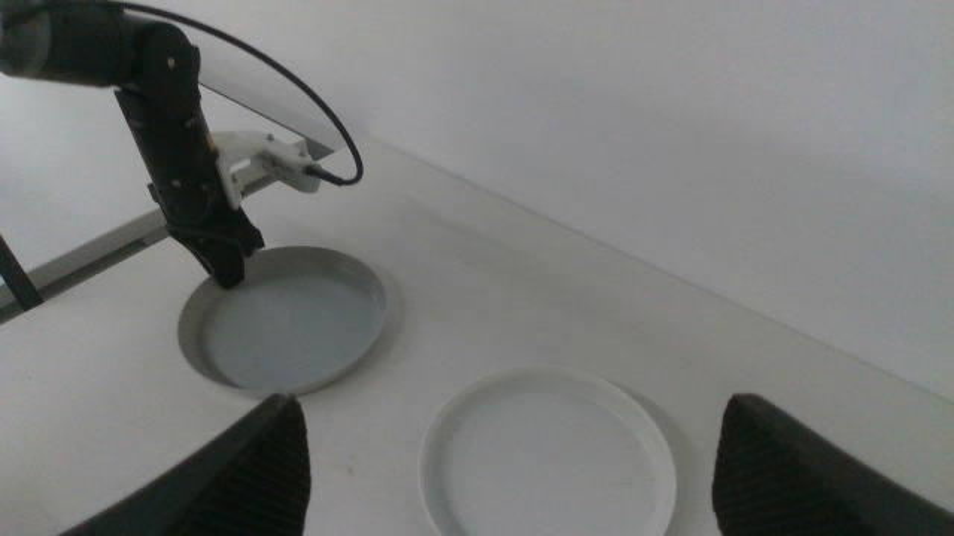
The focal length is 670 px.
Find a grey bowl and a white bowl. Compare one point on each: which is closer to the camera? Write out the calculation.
Grey bowl: at (285, 316), depth ≈ 64.4 cm
White bowl: at (547, 453), depth ≈ 52.9 cm
Comparison: 52.9 < 64.4
Closer to the camera: white bowl
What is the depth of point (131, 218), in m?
0.767
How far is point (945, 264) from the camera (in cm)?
50.2
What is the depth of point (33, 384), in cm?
59.0
